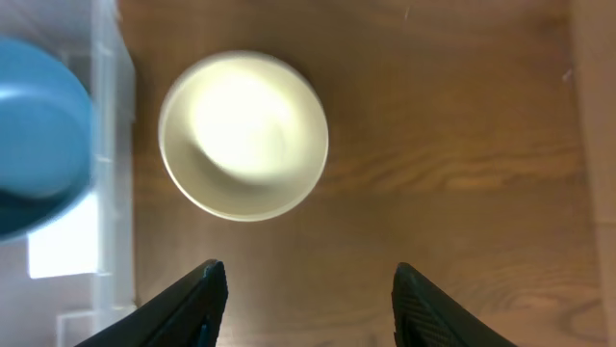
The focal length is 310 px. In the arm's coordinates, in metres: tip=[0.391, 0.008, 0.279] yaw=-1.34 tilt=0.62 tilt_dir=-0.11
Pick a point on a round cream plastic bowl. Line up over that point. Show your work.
Round cream plastic bowl: pixel (243, 135)
Spot straight below the gripper: (248, 237)
Offset right in the picture ≈ -0.011 m
Offset up in the picture ≈ 0.121 m
Picture right, in the arm's axes = (cos(yaw), sin(yaw)) = (cos(-1.34), sin(-1.34)) = (0.229, -0.973)
Picture up, in the arm's axes = (-sin(yaw), cos(yaw)) = (0.973, 0.229)
Move = offset right × picture right + offset up × picture up = -0.011 × (0.229, -0.973) + 0.121 × (0.973, 0.229) = (0.115, 0.038) m
Goal = tip + move = (0.391, 0.008) + (0.115, 0.038) = (0.506, 0.046) m
Length of the move = √(0.115² + 0.038²) = 0.121 m
Already lined up (within 0.02 m)? 0.121 ≥ 0.02, so no
